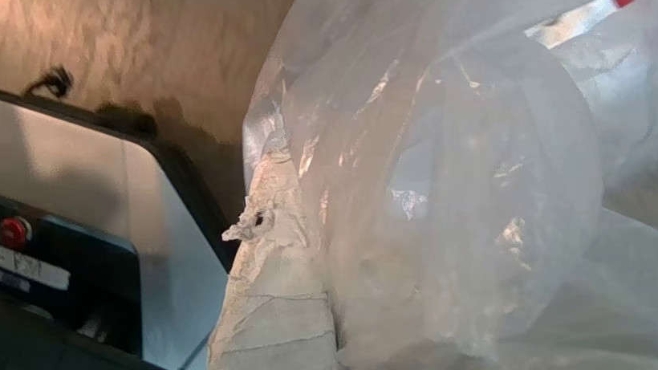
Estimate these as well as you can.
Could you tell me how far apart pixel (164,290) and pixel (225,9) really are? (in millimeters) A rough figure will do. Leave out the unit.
406

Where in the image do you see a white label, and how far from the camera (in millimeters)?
(35,267), 496 mm

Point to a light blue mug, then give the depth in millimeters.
Not visible.

